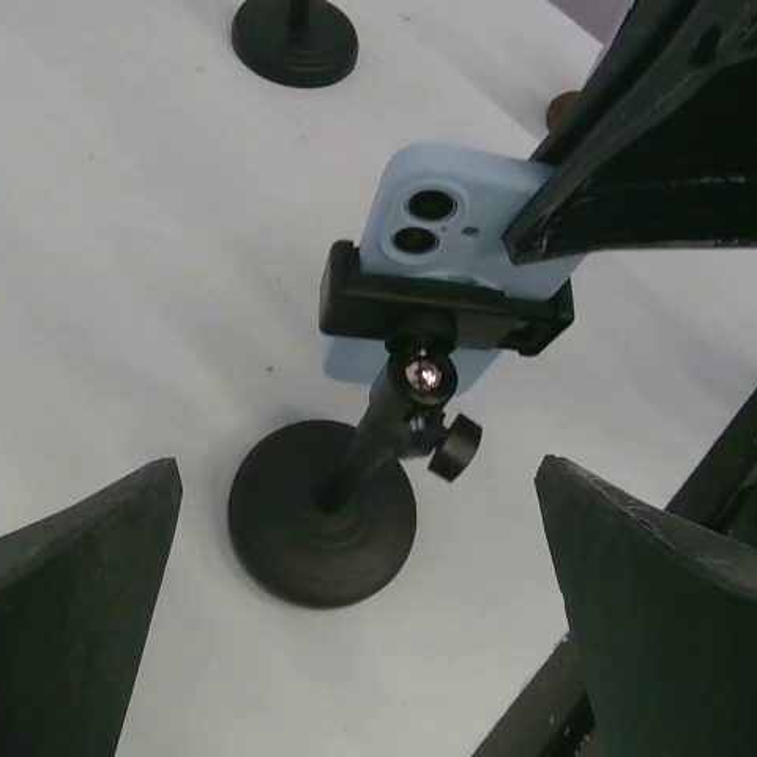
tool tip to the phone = 92 mm
